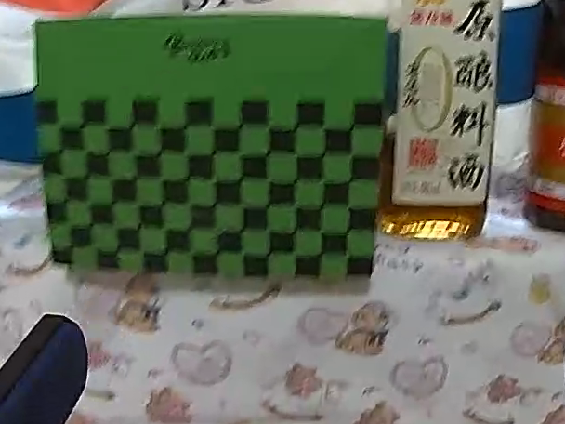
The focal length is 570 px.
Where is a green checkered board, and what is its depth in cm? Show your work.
Position in the image: (167, 175)
Endpoints: (206, 274), (211, 18)
Size in pixels = √((211 - 206)² + (274 - 18)²) = 256 px
True size ≈ 12.8 cm
Depth = focal length · true size / size in pixels = 570 · 12.8 / 256 = 28.5 cm
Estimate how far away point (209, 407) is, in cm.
32.6
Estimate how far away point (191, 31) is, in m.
0.255
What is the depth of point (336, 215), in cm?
28.2
